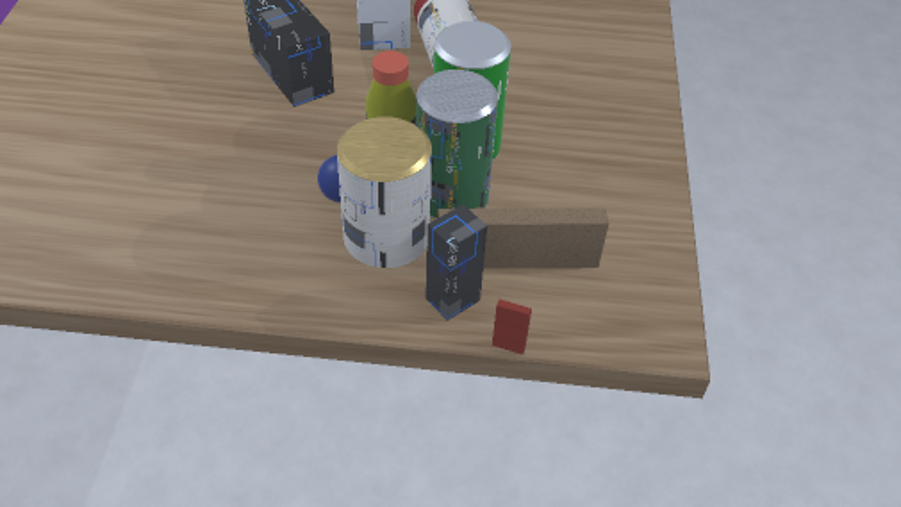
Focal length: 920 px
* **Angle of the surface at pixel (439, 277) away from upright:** 0 deg
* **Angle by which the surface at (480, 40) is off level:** 0 deg
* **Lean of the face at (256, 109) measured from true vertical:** 90 deg
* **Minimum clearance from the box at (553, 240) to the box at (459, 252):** 11mm
